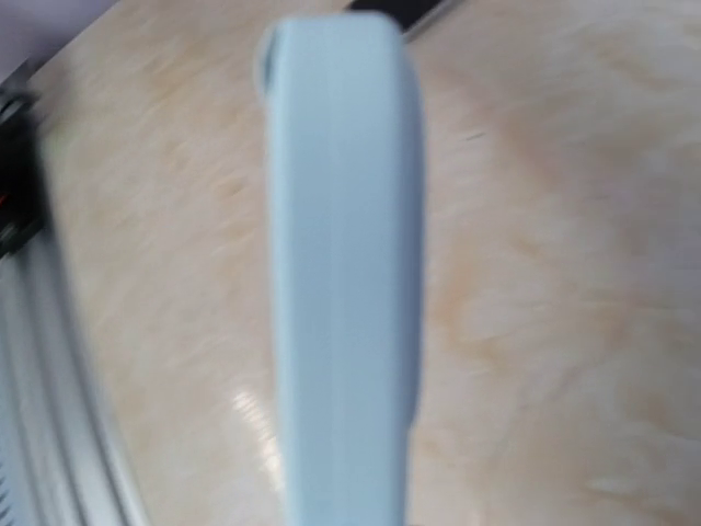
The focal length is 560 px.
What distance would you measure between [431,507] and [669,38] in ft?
0.981

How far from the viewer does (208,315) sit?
1.094ft

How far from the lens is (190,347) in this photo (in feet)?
1.075

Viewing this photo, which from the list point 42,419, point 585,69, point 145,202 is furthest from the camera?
point 145,202

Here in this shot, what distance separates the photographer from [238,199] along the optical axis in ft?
1.204

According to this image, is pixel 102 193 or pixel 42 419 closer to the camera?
pixel 42 419

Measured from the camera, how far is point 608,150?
0.282 m

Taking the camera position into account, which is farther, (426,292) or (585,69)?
(585,69)

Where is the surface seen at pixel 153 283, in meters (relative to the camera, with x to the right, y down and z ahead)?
(-0.128, 0.013, 0.363)

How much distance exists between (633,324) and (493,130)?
0.452 ft

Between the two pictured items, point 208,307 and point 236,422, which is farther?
point 208,307

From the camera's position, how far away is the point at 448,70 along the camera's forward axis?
1.145 feet

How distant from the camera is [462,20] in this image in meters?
0.365

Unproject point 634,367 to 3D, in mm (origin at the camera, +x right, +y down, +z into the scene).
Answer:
(130, 47, 232)

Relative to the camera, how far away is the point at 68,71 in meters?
0.560

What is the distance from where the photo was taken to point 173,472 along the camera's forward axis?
0.964 ft

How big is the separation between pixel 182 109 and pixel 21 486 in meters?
0.307

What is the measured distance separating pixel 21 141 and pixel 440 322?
0.471 m

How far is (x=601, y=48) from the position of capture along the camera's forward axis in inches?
12.30

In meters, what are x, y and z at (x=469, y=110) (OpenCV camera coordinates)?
(0.075, -0.093, 0.329)

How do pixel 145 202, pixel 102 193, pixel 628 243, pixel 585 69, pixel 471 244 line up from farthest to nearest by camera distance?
pixel 102 193 > pixel 145 202 > pixel 585 69 > pixel 471 244 > pixel 628 243

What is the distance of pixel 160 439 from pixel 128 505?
1.69 inches

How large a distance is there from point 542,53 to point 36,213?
41.8 cm
